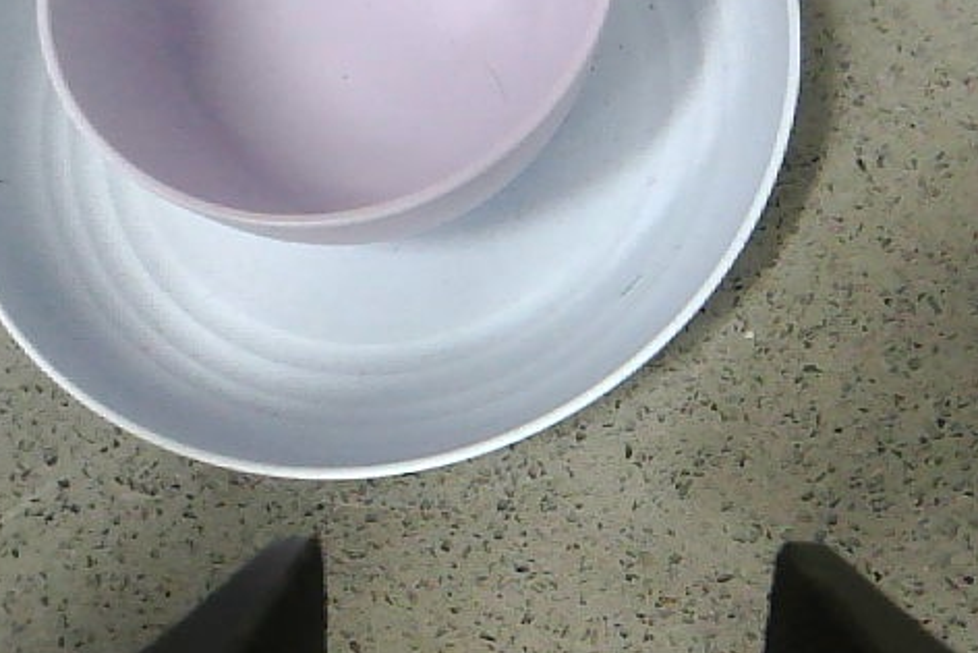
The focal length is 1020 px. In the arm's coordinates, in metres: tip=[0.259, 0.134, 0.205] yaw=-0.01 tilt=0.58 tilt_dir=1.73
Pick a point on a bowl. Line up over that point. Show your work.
Bowl: pixel (320, 69)
Going straight down, the gripper lands at: (598, 588)
Offset right in the image ≈ -0.078 m
Offset up in the image ≈ 0.140 m
Image right, in the arm's axes = (cos(yaw), sin(yaw)) = (cos(-0.01), sin(-0.01)) = (1.000, -0.010)
Image up, in the arm's axes = (-sin(yaw), cos(yaw)) = (0.010, 1.000)
Move = offset right × image right + offset up × image up = -0.078 × (1.000, -0.010) + 0.140 × (0.010, 1.000) = (-0.077, 0.141) m
Goal = tip + move = (0.259, 0.134) + (-0.077, 0.141) = (0.182, 0.275) m
Distance to move = √((-0.077)² + 0.141²) = 0.161 m
Lined up before the move (within 0.02 m)? 0.161 ≥ 0.02, so no
